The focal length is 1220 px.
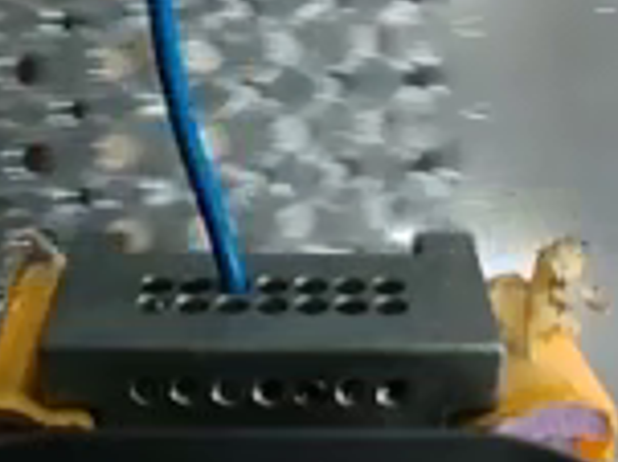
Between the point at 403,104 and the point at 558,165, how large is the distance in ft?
0.132

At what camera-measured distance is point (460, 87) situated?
0.288 meters

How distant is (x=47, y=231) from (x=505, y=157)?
0.108 m

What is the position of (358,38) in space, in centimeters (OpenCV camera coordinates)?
(1.1, -4.5, 28.4)

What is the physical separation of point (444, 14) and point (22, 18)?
9.7 centimetres

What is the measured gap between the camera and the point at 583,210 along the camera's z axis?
0.964ft

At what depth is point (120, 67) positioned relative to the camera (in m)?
0.275

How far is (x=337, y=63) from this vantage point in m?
0.283

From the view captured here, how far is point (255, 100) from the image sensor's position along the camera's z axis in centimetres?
28.1

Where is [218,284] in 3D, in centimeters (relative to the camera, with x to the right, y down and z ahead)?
(-0.9, 0.5, 11.7)

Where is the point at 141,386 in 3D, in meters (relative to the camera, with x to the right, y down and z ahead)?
(-0.015, 0.014, 0.111)

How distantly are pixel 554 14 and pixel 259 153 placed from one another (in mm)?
77

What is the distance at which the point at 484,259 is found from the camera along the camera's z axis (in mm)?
291

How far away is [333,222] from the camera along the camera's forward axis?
11.18 inches

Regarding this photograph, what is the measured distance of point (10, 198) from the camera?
272mm

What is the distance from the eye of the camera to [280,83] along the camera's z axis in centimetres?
28.1
